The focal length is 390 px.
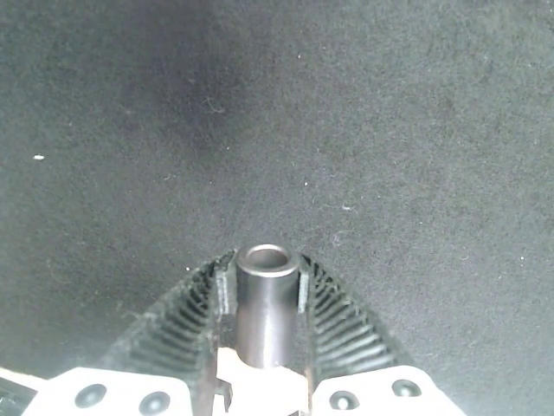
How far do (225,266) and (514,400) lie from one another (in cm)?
20.2

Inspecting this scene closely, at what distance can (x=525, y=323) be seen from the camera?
0.684 ft

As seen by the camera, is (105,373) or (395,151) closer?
(105,373)

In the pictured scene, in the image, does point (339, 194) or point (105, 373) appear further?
point (339, 194)

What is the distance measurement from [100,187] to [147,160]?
0.03 m

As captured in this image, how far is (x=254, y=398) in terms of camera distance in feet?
0.72

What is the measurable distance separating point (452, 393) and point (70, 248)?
21.7 cm

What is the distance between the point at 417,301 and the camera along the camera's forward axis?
203 mm

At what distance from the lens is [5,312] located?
0.661ft

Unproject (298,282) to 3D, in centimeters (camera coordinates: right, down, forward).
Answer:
(0.4, 2.4, 12.4)

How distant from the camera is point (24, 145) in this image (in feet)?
0.58

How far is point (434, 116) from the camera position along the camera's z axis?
17.8 centimetres

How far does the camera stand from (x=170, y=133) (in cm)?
17.8

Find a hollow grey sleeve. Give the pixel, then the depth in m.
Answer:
(267, 303), 0.120 m

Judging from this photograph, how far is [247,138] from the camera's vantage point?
0.587 ft

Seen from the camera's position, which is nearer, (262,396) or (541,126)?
(541,126)

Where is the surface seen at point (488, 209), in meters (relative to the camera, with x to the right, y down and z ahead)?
(0.098, 0.000, 0.191)

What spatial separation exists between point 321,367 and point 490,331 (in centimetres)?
16.2
